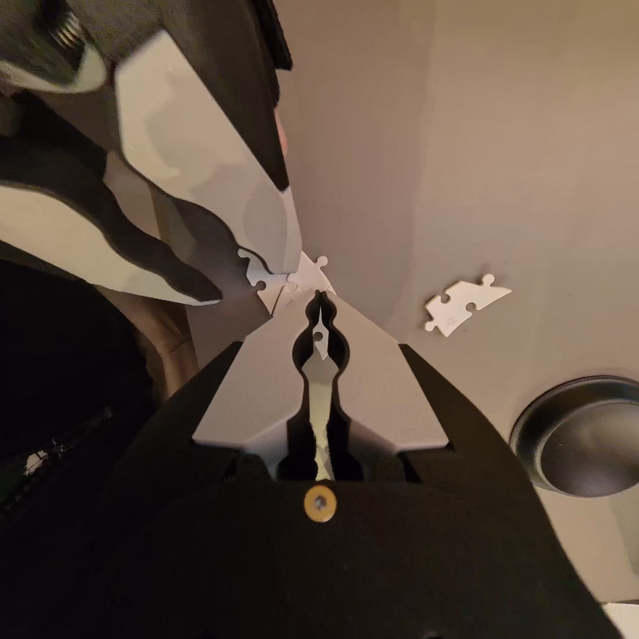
When you look at this photo, can you tell me which of the two, the dark round dish near (580,435) or the surface at (409,97), is positioned farther away from the camera that took it? the dark round dish near (580,435)
Tell me how far into the scene the surface at (599,87) sits, measured from the camera. [cm] Roughly is fine. 12 centimeters
Can you tell me which is farther away, the surface at (58,187) or the surface at (624,459)? the surface at (624,459)
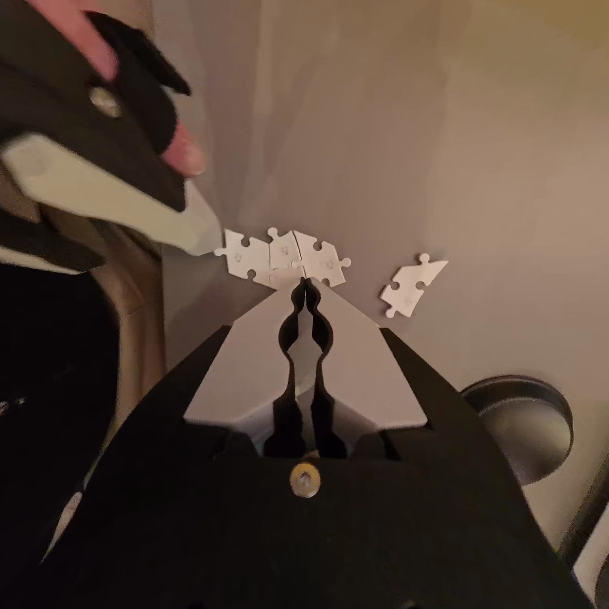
When you look at this photo, can you tell me which of the two, the surface at (390,349) or the grey table near (428,148), is positioned farther away from the camera that took it? the grey table near (428,148)
Tell me how far into the scene the surface at (230,260) sits, measured from the camera. [cm] Roughly is fine. 16 centimeters
Can you tell me which is farther away, the surface at (465,2) or the surface at (283,399)? the surface at (465,2)
